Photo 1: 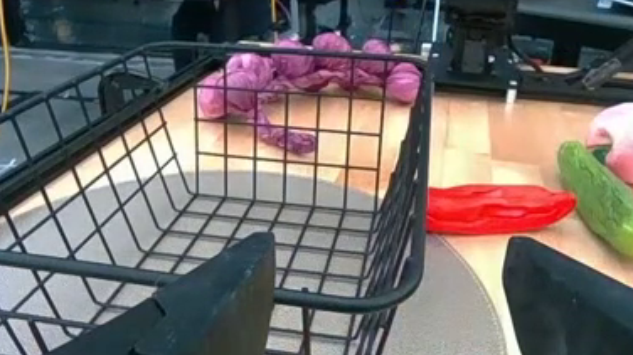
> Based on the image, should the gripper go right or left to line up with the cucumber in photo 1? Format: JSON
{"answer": "right"}
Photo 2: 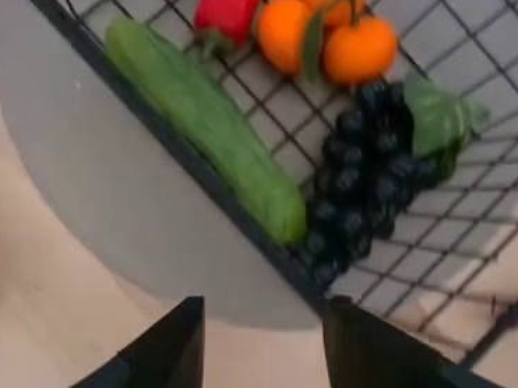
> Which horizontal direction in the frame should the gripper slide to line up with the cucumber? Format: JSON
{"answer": "left"}
